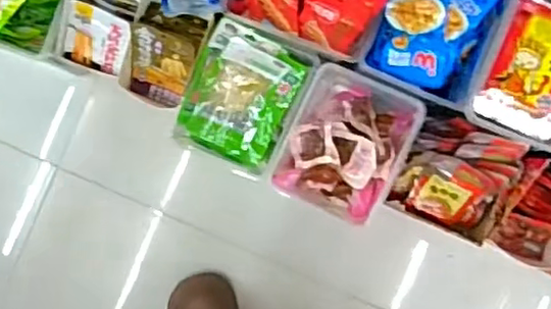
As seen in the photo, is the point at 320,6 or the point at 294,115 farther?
the point at 294,115

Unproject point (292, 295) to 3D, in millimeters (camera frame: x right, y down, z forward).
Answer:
(29, 252, 1204)

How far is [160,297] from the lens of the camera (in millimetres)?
1146

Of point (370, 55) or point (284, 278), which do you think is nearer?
point (370, 55)

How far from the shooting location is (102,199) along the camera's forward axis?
119.0cm

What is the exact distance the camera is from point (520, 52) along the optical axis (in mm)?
884

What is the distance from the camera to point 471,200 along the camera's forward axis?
94.6 centimetres

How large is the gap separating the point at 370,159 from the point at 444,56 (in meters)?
0.18

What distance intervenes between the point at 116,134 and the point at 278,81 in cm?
35.8

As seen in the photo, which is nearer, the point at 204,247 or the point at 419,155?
the point at 419,155

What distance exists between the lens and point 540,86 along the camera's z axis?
35.01 inches

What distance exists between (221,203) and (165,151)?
0.446 ft

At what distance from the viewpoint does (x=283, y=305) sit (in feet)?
3.94

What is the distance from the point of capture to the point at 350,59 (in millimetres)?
868

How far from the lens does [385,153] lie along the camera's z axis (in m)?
0.94

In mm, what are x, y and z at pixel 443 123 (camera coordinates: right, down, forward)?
(225, -42, 918)

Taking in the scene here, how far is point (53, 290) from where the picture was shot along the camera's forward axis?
3.852ft

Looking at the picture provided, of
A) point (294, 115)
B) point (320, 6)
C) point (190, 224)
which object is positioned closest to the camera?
point (320, 6)

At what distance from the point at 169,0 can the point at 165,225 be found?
0.45 m

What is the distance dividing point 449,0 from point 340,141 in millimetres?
241

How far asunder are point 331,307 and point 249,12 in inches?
22.76

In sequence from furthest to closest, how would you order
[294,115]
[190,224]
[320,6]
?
[190,224] > [294,115] > [320,6]

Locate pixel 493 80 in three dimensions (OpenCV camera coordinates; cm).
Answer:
(28.1, -9.7, 88.4)
